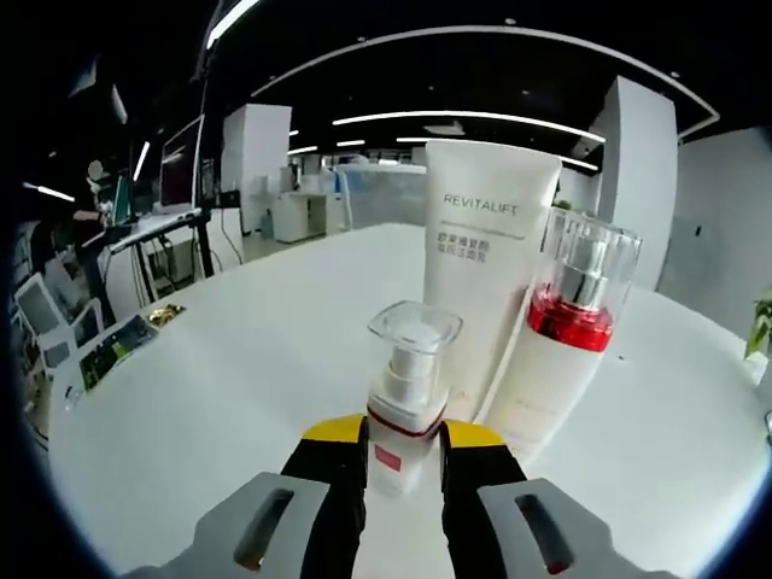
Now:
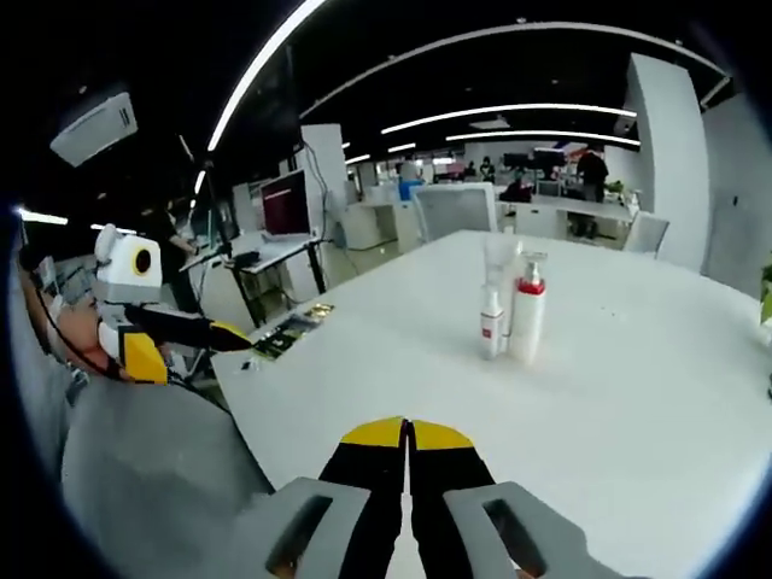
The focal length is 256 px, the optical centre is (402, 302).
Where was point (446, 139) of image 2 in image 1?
[397, 140]
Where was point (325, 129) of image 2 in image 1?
[274, 111]
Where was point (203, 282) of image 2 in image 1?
[109, 262]
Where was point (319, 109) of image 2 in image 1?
[273, 87]
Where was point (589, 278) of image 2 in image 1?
hidden
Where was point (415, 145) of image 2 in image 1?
[364, 142]
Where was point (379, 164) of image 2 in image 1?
[325, 158]
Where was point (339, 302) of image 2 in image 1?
[194, 302]
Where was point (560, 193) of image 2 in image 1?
hidden
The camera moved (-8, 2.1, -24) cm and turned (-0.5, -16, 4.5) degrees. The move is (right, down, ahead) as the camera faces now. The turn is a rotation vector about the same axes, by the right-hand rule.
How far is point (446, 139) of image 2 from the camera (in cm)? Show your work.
Same point in image 1: (397, 140)
Lens distortion: too large to triangulate
Estimated depth ≈ 488.5 cm
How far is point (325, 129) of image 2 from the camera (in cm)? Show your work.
Same point in image 1: (274, 111)
Lens distortion: too large to triangulate
Estimated depth ≈ 384.5 cm
